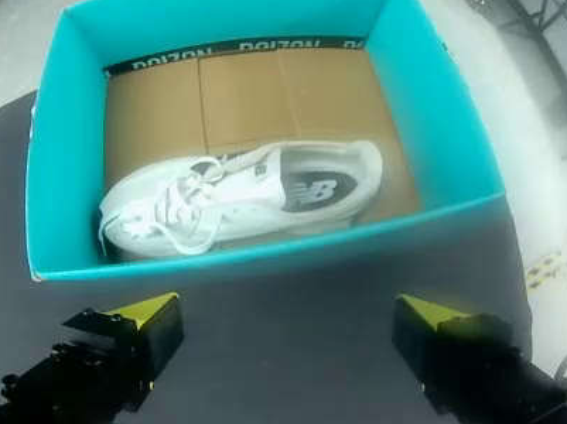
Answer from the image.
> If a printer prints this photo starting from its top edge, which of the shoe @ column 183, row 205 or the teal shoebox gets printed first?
the teal shoebox
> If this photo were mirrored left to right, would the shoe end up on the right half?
yes
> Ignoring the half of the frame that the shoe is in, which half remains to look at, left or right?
right
